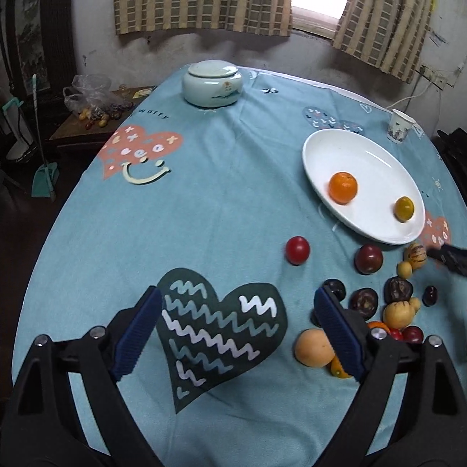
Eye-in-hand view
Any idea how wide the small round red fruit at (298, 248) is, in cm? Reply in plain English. Side to side, the width of the small round red fruit at (298, 248) is about 2.9 centimetres.
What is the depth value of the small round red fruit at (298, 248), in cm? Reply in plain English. The z-distance from the camera to the small round red fruit at (298, 248) is 24.5 centimetres.
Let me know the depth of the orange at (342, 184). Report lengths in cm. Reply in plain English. The estimated depth of the orange at (342, 184) from the camera is 28.5 centimetres.
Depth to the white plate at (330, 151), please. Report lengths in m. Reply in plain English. Seen from the camera, the white plate at (330, 151) lies at a depth of 0.369 metres.
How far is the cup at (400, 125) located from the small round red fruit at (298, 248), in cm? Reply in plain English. The segment joining the cup at (400, 125) and the small round red fruit at (298, 248) has a length of 49.2 centimetres.
